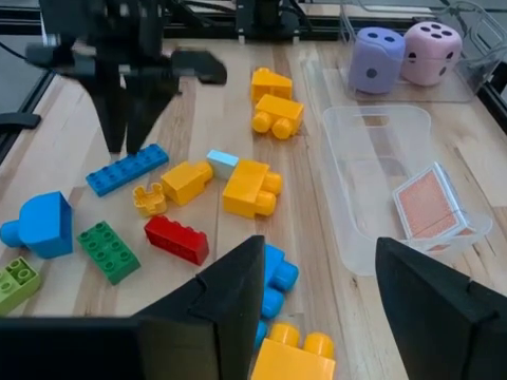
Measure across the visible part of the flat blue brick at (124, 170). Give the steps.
Physical size ≈ 9.7 cm
Opposite edges: (91, 187), (164, 151)
Size in pixels = √((164 − 91)² + (187 − 151)²) = 81 px
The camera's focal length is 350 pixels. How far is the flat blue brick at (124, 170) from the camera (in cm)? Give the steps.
Distance = focal length × physical size / size in pixels = 350 × 9.7 / 81 = 41.9 cm
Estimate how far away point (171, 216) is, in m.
0.402
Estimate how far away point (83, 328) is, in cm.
3.5
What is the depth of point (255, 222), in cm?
40.6
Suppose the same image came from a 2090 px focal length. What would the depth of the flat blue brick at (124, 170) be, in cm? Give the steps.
Distance = focal length × physical size / size in pixels = 2090 × 9.7 / 81 = 250.3 cm
